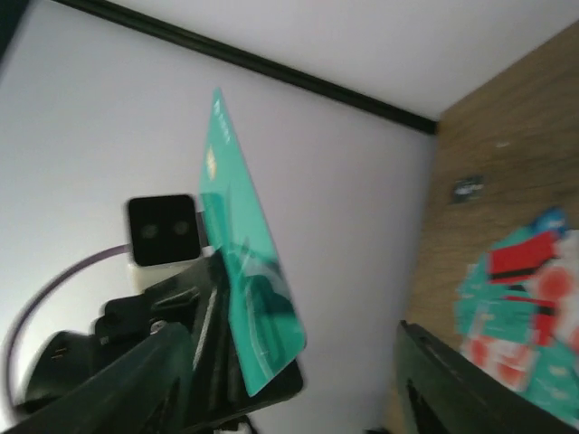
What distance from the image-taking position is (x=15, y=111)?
27.91 inches

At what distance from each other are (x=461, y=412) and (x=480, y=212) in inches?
24.25

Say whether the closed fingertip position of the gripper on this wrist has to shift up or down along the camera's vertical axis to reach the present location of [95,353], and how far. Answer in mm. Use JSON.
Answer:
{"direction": "down", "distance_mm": 34}

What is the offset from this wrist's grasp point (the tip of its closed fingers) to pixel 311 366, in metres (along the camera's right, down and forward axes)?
(0.050, 0.288, 0.662)

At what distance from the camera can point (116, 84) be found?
0.758 meters

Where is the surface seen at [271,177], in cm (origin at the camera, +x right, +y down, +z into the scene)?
(-3.6, -8.9, 80.0)

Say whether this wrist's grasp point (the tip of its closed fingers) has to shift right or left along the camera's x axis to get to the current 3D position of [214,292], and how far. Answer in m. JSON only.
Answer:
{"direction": "left", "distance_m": 0.026}

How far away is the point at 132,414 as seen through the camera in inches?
2.68

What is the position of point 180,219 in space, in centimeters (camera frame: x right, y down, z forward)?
(-6.4, 0.1, 21.2)

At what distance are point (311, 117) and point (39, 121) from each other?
582mm

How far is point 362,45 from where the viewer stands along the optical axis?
2.267 ft

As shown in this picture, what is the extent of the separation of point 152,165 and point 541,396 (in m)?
0.746

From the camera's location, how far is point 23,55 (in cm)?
72.7

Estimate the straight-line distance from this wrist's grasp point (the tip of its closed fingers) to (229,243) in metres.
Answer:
0.040

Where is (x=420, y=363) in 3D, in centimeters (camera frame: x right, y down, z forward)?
(3.1, 3.4, 8.1)

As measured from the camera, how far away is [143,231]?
20.2cm

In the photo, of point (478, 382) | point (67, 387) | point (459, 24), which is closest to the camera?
point (478, 382)

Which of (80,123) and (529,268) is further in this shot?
(80,123)

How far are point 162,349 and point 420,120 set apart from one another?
3.009 ft

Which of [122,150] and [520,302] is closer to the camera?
[520,302]

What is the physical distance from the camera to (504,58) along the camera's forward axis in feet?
2.071

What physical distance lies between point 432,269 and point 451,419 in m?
0.677

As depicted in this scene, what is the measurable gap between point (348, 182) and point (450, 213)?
0.794ft

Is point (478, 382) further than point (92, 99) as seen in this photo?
No

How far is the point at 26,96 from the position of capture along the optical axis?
717mm

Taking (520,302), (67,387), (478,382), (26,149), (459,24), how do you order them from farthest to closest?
1. (26,149)
2. (459,24)
3. (520,302)
4. (67,387)
5. (478,382)

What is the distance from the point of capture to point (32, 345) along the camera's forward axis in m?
0.653
